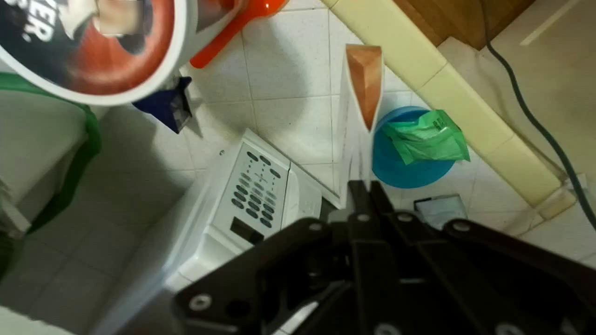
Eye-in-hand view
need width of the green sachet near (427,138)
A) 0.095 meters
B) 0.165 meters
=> A
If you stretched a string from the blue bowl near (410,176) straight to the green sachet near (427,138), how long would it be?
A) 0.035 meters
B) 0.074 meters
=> B
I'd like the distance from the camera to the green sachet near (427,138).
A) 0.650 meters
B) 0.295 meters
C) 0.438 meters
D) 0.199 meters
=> C
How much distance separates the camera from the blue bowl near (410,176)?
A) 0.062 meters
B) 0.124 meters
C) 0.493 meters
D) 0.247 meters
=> C
